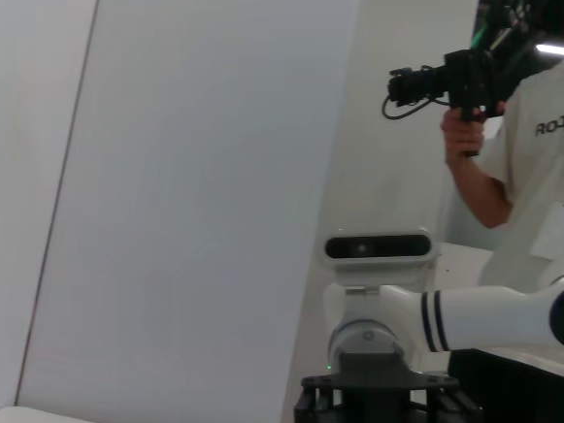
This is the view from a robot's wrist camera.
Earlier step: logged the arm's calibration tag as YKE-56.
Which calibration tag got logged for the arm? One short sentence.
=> The arm's calibration tag was logged as YKE-56.
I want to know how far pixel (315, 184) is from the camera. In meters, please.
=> 0.870 m
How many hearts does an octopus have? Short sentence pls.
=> An octopus has three hearts.
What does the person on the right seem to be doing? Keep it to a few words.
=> Holding up a handheld device
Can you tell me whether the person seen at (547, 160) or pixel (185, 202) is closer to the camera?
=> Pixel (185, 202)
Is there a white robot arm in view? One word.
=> Yes
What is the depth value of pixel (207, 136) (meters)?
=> 0.868 m
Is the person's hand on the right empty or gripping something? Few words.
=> Gripping a black device
